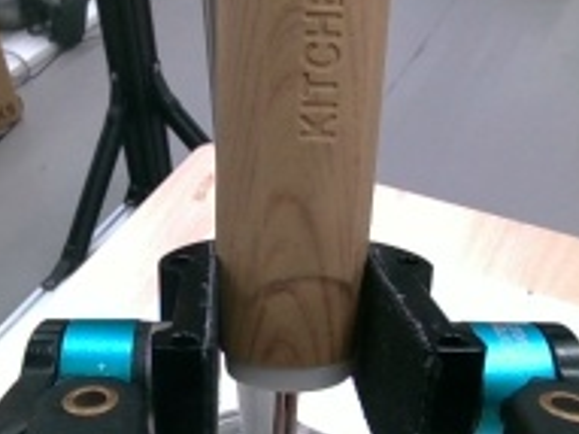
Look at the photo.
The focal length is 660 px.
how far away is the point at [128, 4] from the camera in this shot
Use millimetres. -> Estimated at 1270 millimetres.
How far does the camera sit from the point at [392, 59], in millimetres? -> Looks like 2205 millimetres.
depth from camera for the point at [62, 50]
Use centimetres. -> Somewhere near 221.8 centimetres.
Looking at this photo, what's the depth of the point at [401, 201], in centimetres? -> Maybe 62.6 centimetres.
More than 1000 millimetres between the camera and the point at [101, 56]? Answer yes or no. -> yes
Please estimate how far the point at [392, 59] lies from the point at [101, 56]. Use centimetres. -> About 95.6 centimetres.
